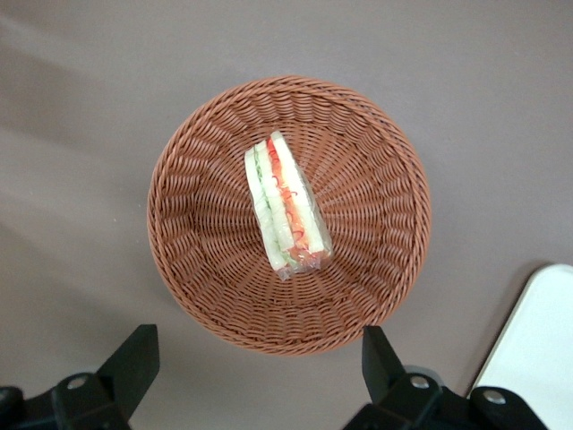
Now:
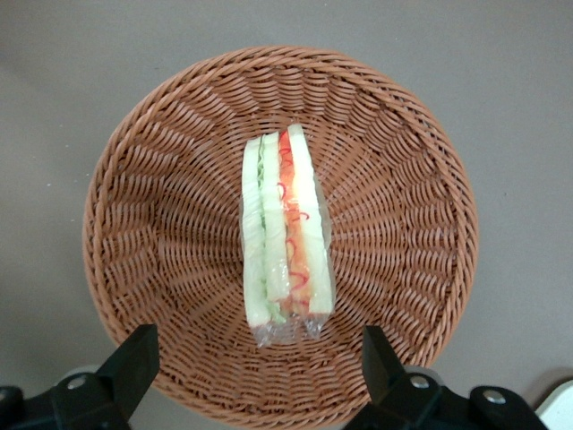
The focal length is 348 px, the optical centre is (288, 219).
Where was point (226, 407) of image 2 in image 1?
[279, 343]
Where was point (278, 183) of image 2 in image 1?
[272, 176]
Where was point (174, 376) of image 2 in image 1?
[236, 330]
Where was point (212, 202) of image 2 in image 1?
[232, 201]
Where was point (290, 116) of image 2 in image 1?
[271, 125]
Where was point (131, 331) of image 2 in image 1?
[199, 305]
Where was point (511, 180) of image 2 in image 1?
[451, 127]
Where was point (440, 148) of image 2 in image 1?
[380, 121]
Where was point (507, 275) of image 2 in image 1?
[468, 200]
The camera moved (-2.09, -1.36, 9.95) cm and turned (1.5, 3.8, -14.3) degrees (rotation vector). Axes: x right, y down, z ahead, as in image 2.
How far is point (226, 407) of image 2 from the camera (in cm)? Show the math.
In image 1: (279, 343)
Lens distortion: small
Without the rotation = (279, 343) rotated by (-1.5, -3.8, 14.3) degrees = (224, 345)
Parallax in y = 345 − 407 = -62 px
Pixels from centre = 345 − 219 = 126 px
Depth = (focal length × move down − pixels from centre × move ahead) / parallax = (348 × (-1.36) − 126 × 9.95) / (-62) = (-473.28 − 1253.7) / (-62) = -1726.98 / (-62) = 27.9 cm
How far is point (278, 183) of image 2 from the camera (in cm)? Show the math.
In image 1: (272, 176)
Lens distortion: small
Without the rotation = (272, 176) rotated by (-1.5, -3.8, 14.3) degrees = (259, 179)
Parallax in x = 259 − 278 = -19 px
Pixels from centre = 259 − 288 = -29 px
Depth = (focal length × move right − pixels from centre × move ahead) / parallax = (348 × (-2.09) − (-29) × 9.95) / (-19) = (-727.32 − (-288.55)) / (-19) = -438.77 / (-19) = 23.1 cm
